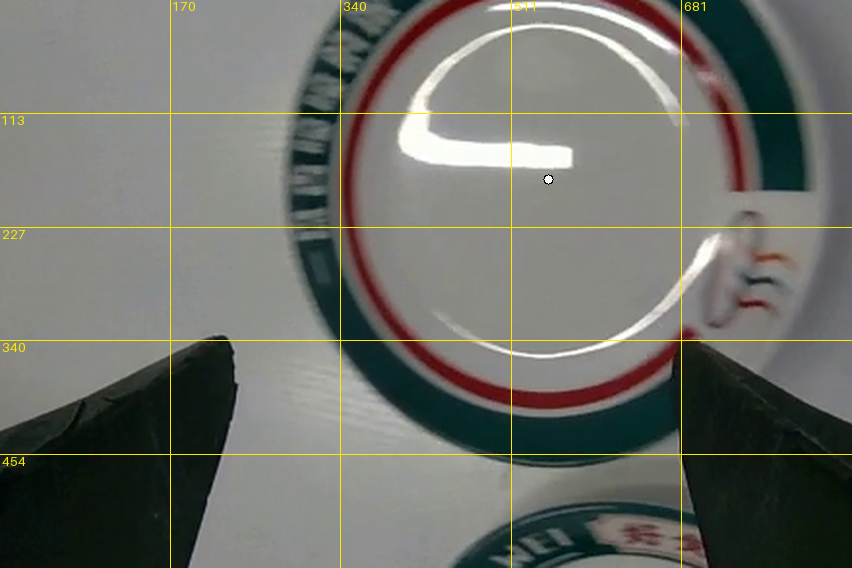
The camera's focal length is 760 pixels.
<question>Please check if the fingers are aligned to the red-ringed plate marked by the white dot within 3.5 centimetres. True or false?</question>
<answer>False</answer>
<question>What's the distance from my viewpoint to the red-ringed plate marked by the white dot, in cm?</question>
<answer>Roughly 28.4 centimetres</answer>
